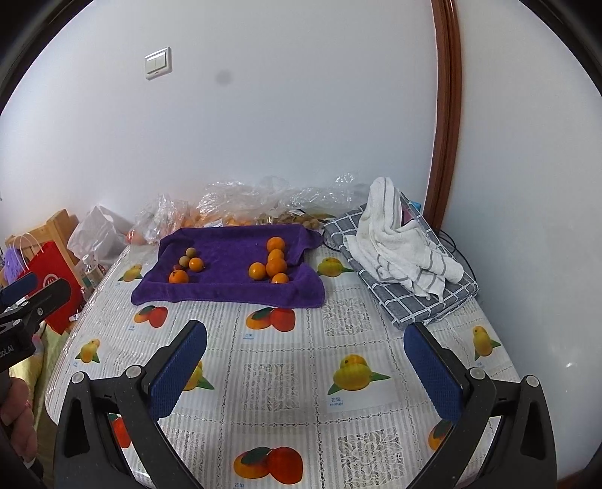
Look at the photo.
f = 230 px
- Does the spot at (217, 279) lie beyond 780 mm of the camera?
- no
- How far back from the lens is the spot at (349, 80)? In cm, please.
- 45.5 cm
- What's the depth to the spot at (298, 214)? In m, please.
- 0.585 m
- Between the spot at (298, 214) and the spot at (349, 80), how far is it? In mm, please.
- 386 mm
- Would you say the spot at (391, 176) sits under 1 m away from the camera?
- yes
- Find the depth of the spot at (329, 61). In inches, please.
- 16.6 in
